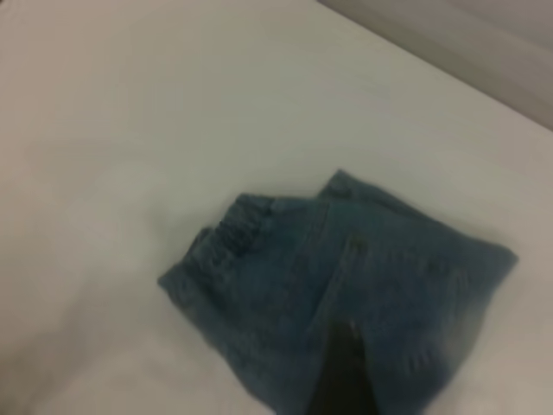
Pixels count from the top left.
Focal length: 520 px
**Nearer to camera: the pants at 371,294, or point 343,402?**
point 343,402

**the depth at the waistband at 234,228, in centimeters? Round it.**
55 cm

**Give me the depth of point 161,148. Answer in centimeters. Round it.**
62 cm

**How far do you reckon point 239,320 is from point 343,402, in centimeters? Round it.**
43 cm

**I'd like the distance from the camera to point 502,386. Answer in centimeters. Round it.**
50 cm

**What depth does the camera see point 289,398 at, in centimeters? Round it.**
49 cm

